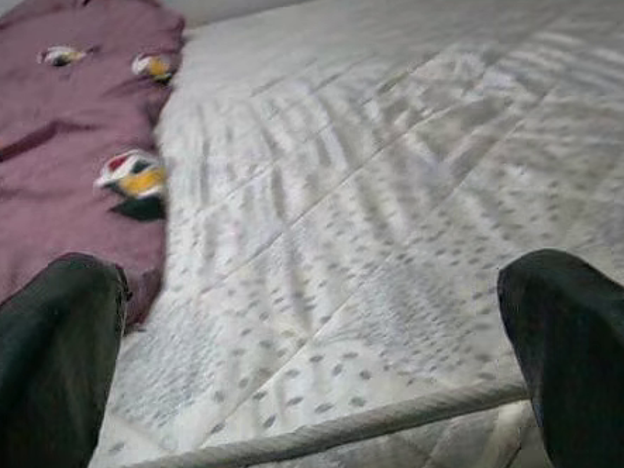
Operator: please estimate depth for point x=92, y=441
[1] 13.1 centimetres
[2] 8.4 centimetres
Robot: 2
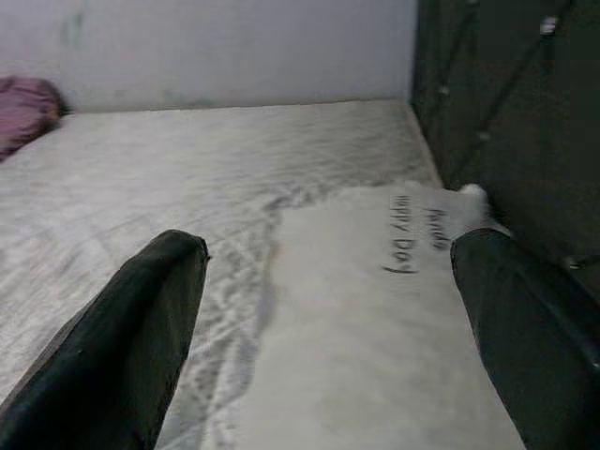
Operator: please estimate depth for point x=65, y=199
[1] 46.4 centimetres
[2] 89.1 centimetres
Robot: 2
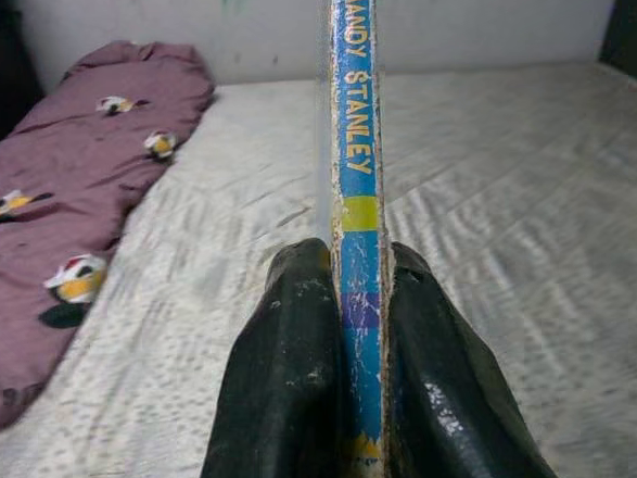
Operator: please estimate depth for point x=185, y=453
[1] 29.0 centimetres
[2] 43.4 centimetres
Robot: 2
